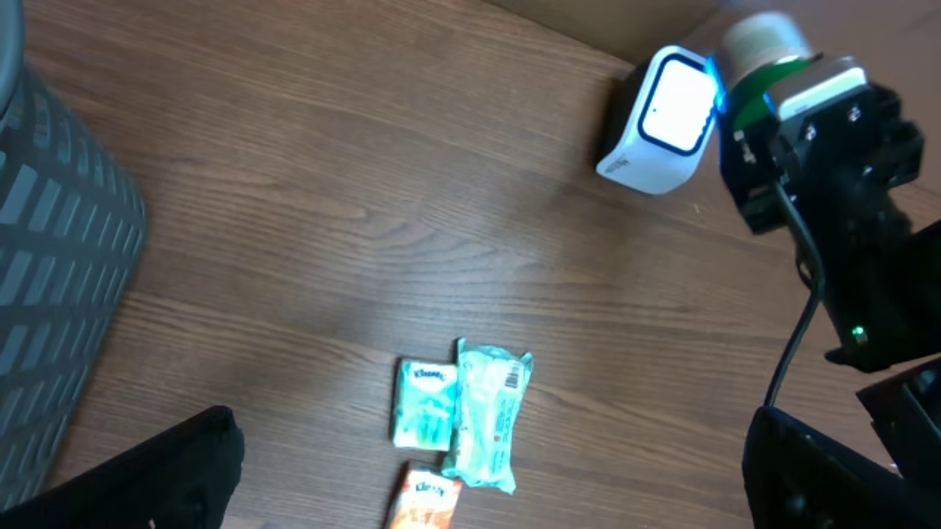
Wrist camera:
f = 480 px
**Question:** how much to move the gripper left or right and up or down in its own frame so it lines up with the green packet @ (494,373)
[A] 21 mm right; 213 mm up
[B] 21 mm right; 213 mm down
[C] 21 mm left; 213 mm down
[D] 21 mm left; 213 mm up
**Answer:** B

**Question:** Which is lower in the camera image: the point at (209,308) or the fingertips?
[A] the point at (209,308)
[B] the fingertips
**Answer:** B

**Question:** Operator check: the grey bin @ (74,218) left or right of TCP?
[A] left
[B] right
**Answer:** A

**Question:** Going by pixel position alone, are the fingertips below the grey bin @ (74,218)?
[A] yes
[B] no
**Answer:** A

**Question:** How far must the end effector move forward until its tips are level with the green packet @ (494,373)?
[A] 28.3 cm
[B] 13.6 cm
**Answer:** A

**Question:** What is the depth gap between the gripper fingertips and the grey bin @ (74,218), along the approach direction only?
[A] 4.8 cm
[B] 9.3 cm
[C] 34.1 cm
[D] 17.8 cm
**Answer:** D

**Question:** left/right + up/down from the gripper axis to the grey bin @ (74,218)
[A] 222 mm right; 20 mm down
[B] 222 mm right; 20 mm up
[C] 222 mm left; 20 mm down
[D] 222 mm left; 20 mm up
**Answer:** C

